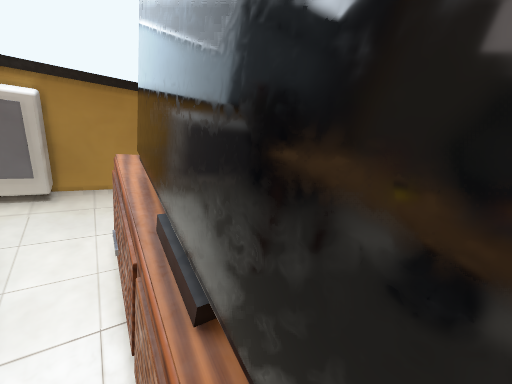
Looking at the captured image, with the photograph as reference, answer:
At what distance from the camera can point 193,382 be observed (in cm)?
37.1

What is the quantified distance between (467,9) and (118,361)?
1197 mm

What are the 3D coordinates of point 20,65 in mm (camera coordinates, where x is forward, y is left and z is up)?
(1300, 1369, 735)

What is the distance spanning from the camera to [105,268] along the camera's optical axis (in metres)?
1.19

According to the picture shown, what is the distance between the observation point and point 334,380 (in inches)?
7.23

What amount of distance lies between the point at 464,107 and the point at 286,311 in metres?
0.21

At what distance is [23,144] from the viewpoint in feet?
4.49

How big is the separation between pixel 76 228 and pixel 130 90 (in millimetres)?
1035

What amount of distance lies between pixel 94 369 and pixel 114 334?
126 millimetres

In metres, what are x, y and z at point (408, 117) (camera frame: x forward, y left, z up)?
(0.131, -0.089, 0.044)

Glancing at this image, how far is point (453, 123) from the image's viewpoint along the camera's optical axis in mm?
115

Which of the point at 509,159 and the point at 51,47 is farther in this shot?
the point at 51,47

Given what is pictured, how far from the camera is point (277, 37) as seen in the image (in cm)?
21.6

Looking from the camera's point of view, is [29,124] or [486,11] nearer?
[486,11]

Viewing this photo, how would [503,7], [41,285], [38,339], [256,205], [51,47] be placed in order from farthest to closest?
[51,47], [41,285], [38,339], [256,205], [503,7]

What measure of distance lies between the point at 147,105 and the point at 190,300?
60.4cm

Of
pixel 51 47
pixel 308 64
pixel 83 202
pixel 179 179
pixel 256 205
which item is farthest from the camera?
pixel 83 202

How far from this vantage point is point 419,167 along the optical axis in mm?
128

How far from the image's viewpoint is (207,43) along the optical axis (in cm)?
34.1

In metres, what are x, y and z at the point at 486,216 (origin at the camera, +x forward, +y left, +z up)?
(0.107, -0.110, -0.012)

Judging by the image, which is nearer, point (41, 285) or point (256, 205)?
point (256, 205)

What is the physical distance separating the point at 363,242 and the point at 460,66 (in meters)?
0.11

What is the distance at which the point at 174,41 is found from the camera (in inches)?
18.37
